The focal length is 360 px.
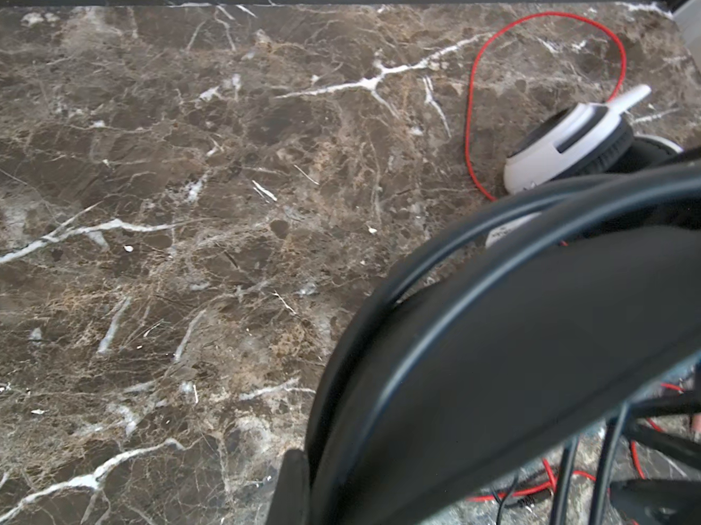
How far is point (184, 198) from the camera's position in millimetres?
288

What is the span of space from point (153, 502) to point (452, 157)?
1.251 feet

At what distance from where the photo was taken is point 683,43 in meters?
0.548

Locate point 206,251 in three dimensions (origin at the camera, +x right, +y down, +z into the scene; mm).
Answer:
(-119, -8, 283)

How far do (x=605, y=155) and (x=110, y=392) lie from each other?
1.358 feet

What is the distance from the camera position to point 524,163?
0.332 metres

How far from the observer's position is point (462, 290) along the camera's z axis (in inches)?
2.62

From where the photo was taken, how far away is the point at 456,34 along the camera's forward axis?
0.427 meters

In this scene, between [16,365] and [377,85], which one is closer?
[16,365]

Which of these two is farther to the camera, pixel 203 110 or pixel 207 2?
pixel 207 2

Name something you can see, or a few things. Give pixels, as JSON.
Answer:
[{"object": "black headband", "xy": [556, 335]}, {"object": "thin black cord", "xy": [561, 499]}]

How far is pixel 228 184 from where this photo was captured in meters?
0.302

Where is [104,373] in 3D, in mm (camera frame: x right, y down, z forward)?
(-179, 75, 241)

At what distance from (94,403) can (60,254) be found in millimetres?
107

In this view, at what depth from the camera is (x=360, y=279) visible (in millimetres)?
318

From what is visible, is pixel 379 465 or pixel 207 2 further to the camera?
pixel 207 2

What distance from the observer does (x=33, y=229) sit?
0.248 metres

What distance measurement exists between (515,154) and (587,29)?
28.2 cm
